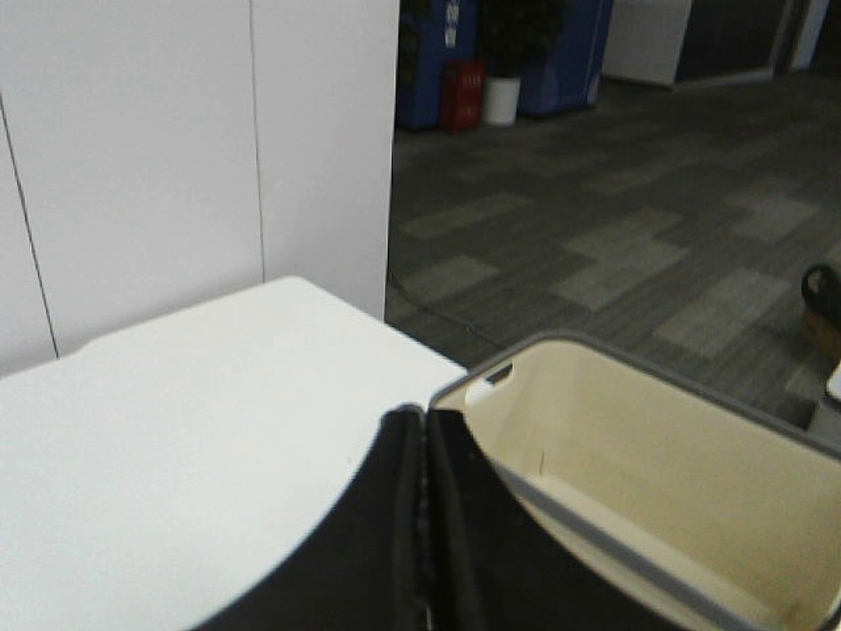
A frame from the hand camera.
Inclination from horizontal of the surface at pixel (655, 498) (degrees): 89
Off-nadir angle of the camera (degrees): 61
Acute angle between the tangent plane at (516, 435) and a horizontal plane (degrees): 86
